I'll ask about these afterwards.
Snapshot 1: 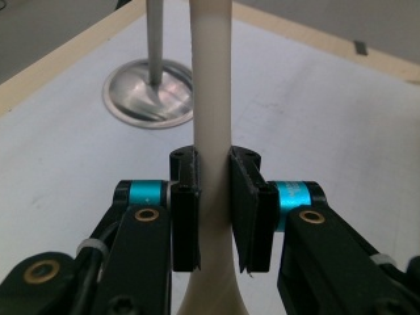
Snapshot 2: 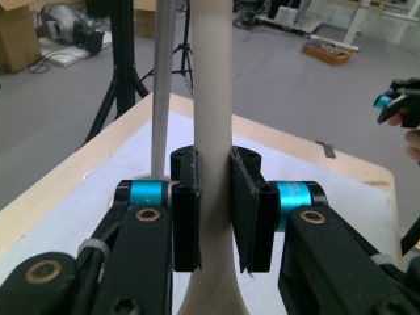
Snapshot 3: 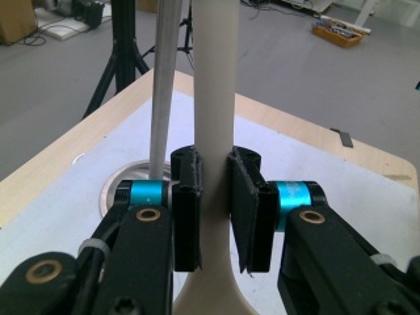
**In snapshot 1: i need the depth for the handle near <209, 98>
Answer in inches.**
3.6 in

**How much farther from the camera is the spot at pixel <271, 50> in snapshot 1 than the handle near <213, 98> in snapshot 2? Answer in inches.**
16.2 in

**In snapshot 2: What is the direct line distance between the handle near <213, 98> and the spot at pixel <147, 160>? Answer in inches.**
17.5 in

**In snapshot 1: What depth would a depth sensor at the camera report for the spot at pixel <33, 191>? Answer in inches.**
11.3 in

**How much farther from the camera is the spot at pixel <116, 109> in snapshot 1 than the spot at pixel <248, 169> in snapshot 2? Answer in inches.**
11.1 in

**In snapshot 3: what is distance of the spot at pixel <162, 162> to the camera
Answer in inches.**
13.1 in

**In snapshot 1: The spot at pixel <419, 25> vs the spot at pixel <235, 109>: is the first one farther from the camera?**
yes

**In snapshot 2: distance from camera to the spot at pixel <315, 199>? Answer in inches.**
3.2 in

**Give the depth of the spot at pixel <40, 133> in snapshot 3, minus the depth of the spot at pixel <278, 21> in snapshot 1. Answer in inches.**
25.6 in

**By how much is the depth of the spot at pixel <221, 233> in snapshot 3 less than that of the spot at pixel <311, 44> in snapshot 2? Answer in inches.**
111.2 in

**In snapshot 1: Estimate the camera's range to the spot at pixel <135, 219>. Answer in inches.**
2.6 in

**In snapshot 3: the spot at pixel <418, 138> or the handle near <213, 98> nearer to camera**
the handle near <213, 98>

